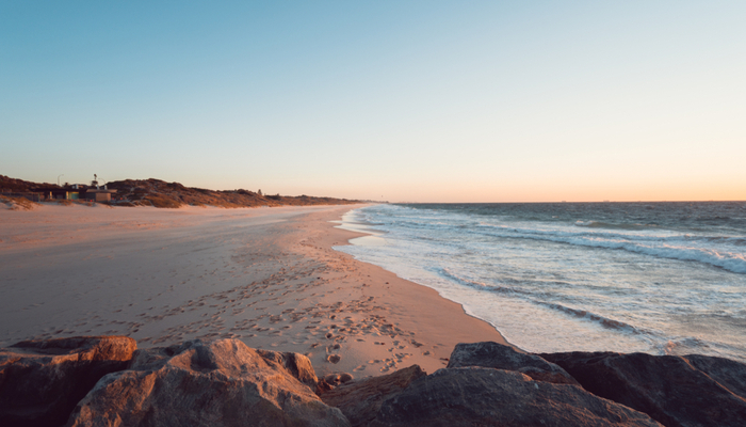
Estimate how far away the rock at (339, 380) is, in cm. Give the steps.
Endpoints: (324, 380), (353, 378)
Actual size ≈ 35.1 cm
Size in pixels = sqrt((353 - 324)^2 + (380 - 378)^2) = 29 px
Focal length ≈ 320 px
Depth = focal length * actual size / size in pixels = 320 * 35.1 / 29 = 387.3 cm
